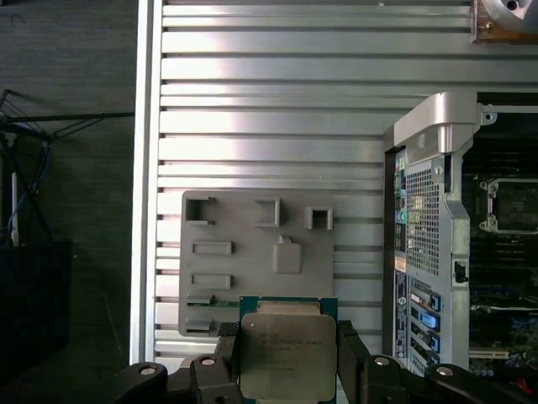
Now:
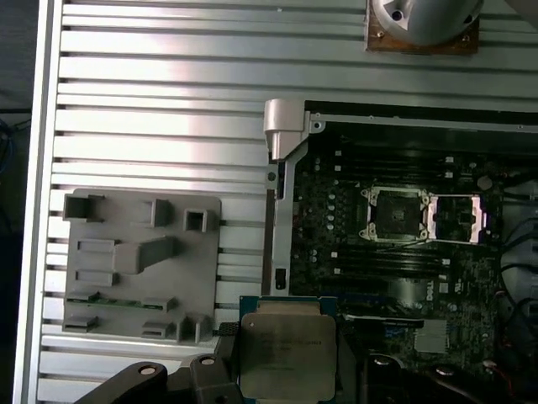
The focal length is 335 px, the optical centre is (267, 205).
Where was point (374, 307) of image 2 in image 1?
[510, 298]
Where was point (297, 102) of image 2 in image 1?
[468, 94]
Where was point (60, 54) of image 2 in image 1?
[162, 55]
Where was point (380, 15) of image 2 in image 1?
[490, 5]
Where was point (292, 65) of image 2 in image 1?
[399, 60]
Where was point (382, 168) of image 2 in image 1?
[500, 160]
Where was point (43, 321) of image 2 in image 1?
[156, 327]
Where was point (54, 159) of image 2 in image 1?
[159, 162]
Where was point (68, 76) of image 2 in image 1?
[171, 77]
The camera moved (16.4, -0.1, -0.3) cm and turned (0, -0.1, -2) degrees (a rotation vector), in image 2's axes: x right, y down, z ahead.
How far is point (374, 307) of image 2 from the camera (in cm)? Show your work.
Same point in image 1: (510, 298)
Lens distortion: small
Corrected for the turn = (510, 298) rotated by (0, 0.1, 2) degrees = (507, 307)
Disparity in x = 507 - 374 = 133 px
Pixels from centre = 507 - 267 = 240 px
Depth = (focal length * move right - pixels from centre * move ahead) / disparity = (335 * 16.4 - 240 * (-0.3)) / 133 = (5494 - (-72)) / 133 = 5566 / 133 = 41.8 cm
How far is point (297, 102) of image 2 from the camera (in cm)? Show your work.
Same point in image 1: (468, 94)
Lens distortion: small
Corrected for the turn = (468, 94) rotated by (0, 0.1, 2) degrees = (473, 101)
Disparity in x = 473 - 297 = 176 px
Pixels from centre = 473 - 267 = 206 px
Depth = (focal length * move right - pixels from centre * move ahead) / disparity = (335 * 16.4 - 206 * (-0.3)) / 176 = (5494 - (-61.8)) / 176 = 5555.8 / 176 = 31.6 cm
